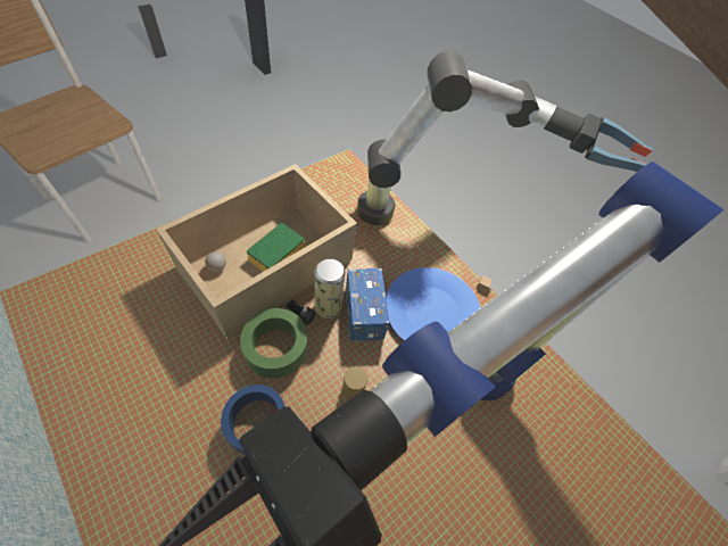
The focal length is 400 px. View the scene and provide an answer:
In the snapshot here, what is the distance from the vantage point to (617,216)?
431mm

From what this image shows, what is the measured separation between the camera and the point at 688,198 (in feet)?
1.36

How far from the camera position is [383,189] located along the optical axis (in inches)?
33.46

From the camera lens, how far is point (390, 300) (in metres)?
0.80

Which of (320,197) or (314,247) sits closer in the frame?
(314,247)

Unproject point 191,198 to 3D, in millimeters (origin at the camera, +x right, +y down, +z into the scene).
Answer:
(-916, -396, 2120)

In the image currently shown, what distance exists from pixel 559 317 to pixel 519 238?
75.95 inches

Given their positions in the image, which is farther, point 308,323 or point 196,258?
point 196,258

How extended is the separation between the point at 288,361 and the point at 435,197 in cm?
182.3

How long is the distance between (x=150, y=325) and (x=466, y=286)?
2.035ft

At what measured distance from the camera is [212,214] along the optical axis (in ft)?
2.49

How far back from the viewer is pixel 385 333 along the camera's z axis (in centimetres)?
74.2

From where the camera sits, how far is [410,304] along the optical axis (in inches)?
31.91

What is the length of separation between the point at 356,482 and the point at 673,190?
0.43m

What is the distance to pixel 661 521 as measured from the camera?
639 millimetres

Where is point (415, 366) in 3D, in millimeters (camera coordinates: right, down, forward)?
(49, 90, 380)

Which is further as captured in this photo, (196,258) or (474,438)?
(196,258)

